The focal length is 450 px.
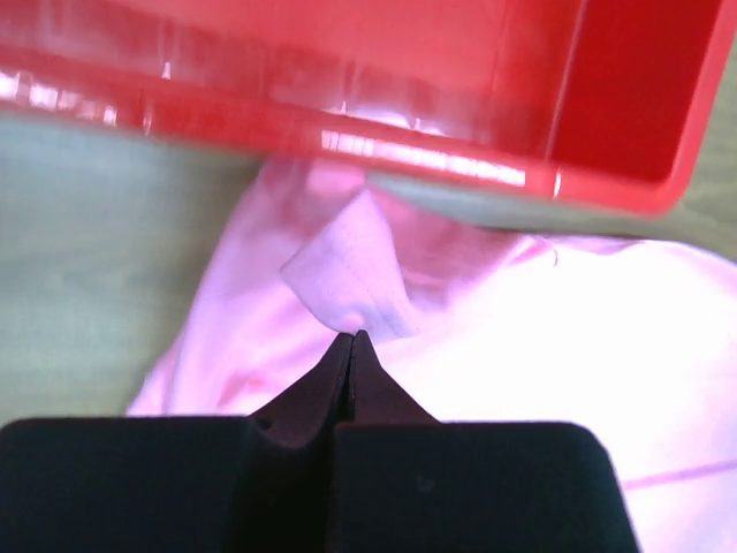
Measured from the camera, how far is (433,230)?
248 mm

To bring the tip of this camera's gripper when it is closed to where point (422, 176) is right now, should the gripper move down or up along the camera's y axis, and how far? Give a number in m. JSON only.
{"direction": "up", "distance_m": 0.055}

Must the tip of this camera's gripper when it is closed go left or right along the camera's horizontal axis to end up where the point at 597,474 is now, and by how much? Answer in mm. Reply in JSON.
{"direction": "right", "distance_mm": 22}

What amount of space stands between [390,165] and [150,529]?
0.135m

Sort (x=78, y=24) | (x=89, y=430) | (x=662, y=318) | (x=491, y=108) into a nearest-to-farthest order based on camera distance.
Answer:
(x=89, y=430), (x=78, y=24), (x=491, y=108), (x=662, y=318)

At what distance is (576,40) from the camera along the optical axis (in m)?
0.245

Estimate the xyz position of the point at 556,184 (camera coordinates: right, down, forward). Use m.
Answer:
(0.073, -0.038, 0.176)

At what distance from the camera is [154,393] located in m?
0.216

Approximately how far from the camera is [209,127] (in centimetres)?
13.3

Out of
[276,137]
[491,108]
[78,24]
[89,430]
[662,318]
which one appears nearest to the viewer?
[89,430]

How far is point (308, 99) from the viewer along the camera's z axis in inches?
8.22

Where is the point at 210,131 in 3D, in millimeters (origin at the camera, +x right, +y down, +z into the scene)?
(-48, -45, 133)

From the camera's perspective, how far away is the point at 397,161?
15.0cm

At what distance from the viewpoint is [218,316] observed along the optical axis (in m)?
0.212

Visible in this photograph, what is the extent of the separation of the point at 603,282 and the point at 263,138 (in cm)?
25.9

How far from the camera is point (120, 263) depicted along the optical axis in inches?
7.88

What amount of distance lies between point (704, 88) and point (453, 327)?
16.4 cm

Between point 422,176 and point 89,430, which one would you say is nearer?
point 89,430

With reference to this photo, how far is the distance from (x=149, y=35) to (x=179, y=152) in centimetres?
4.7

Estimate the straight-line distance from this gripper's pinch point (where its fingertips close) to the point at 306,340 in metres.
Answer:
0.079

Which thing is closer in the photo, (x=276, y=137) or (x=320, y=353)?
(x=276, y=137)

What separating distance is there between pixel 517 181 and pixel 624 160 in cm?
8.3

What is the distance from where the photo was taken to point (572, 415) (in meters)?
0.332

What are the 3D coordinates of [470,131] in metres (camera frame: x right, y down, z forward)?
(0.053, -0.080, 0.241)

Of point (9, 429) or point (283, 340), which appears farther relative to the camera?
point (283, 340)

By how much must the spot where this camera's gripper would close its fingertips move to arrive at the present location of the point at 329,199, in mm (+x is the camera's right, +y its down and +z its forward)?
(-13, -57, 63)

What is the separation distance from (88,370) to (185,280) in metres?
0.061
